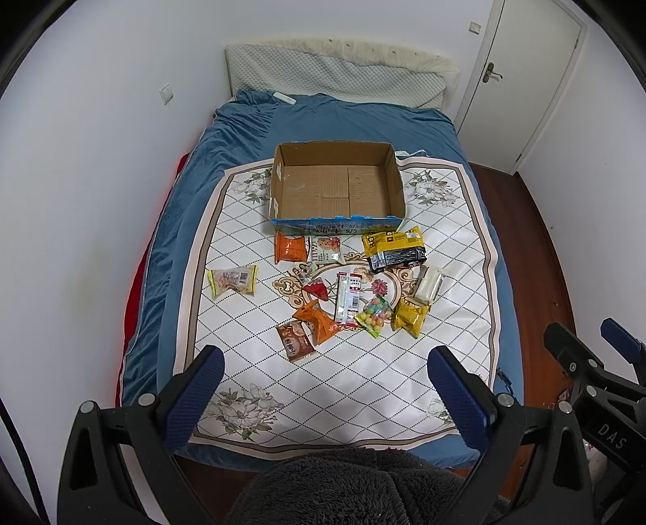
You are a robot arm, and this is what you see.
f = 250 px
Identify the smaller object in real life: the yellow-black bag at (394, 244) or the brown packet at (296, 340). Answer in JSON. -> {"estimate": "brown packet"}
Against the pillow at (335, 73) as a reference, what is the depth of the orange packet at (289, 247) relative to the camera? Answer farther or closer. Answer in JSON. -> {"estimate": "closer"}
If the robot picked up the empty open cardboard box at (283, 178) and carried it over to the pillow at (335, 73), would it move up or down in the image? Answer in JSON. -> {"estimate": "up"}
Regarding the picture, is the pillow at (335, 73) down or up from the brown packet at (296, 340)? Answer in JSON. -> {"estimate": "up"}
